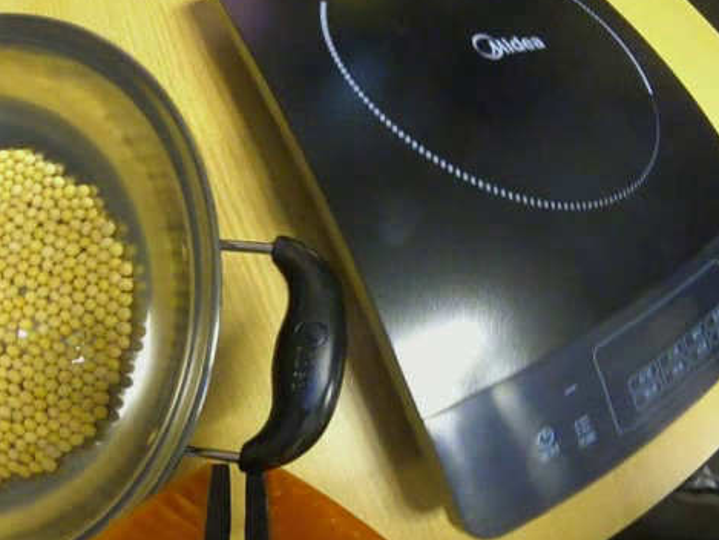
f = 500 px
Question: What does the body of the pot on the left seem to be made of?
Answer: Shiny metal, likely stainless steel

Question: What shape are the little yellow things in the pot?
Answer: Small and round, like beads

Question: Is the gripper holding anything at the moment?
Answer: No, the gripper doesn't appear to be holding anything, though its tips are close to the pot's handle.

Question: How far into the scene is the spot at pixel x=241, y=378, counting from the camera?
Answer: Relative to the camera, the spot at pixel x=241, y=378 sits at a depth of 202 mm.

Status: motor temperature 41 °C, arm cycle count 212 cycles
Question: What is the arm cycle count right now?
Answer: The arm cycle count is 212 cycles.

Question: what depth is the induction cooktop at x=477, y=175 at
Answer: Seen from the camera, the induction cooktop at x=477, y=175 lies at a depth of 197 mm.

